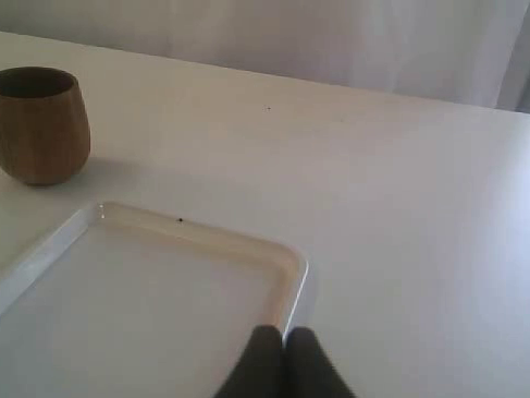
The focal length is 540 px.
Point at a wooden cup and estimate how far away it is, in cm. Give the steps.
Pixel: (36, 122)
Edges: (29, 66), (44, 184)
Apparent size = √((44 − 29)² + (184 − 66)²) = 119 px
Physical size ≈ 9.6 cm
Distance = focal length × physical size ÷ apparent size = 540 × 9.6 ÷ 119 = 43.6 cm
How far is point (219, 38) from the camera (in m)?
0.71
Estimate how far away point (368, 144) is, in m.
0.58
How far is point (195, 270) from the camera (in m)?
0.38
